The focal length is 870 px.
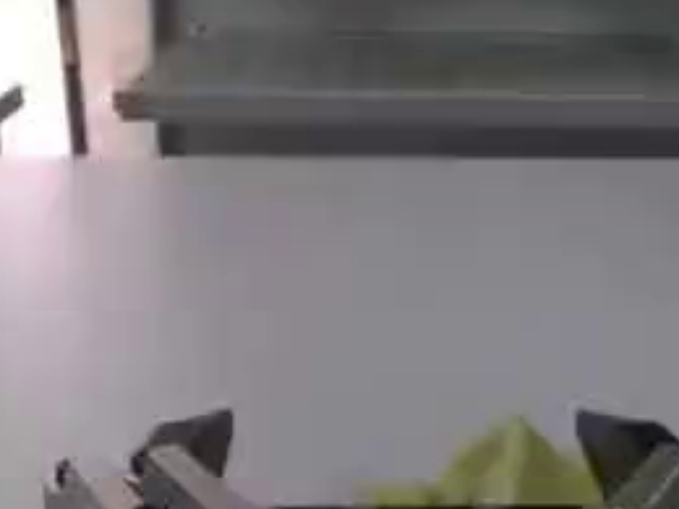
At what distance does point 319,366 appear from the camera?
0.35 metres

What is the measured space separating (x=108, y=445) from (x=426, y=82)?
88.2 cm

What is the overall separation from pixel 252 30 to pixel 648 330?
1.12m

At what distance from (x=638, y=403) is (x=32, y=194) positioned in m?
0.38

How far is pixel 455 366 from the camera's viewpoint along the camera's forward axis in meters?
0.35

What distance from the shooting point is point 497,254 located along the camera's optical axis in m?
0.45

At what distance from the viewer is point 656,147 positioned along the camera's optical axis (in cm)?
141.6

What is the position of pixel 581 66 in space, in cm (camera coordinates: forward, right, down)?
(121.4, 34.6, -26.9)

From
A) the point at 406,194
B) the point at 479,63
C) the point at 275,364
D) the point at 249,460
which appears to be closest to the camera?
the point at 249,460

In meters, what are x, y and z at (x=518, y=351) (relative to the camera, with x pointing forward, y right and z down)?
(0.361, 0.075, 0.040)

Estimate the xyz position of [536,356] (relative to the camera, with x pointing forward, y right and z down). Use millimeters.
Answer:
(356, 82, 42)

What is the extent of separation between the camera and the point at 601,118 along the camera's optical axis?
1.07m

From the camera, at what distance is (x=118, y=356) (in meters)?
0.35

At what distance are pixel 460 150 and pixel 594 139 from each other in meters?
0.22

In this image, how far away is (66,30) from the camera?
3.035 ft

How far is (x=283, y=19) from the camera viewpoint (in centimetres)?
138.1

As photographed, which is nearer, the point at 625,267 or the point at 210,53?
the point at 625,267

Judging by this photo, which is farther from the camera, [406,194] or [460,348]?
[406,194]

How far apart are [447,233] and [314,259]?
82mm

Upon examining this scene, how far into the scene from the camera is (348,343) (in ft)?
1.21

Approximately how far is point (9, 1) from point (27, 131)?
0.820ft

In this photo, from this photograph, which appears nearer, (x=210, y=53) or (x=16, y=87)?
(x=16, y=87)

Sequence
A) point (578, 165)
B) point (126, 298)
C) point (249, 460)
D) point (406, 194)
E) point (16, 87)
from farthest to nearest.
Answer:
point (16, 87) → point (578, 165) → point (406, 194) → point (126, 298) → point (249, 460)
